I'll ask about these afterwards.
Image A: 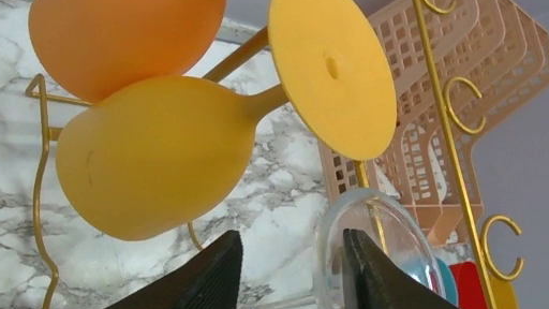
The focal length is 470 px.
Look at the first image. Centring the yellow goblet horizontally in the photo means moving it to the right.
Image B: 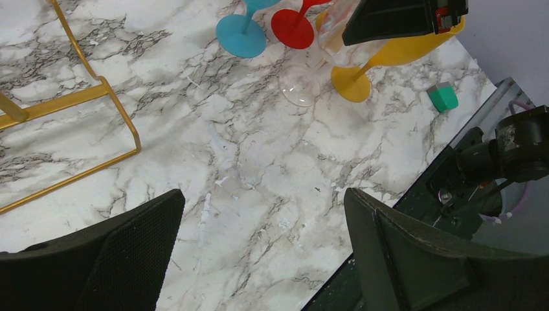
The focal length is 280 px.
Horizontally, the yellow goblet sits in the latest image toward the right.
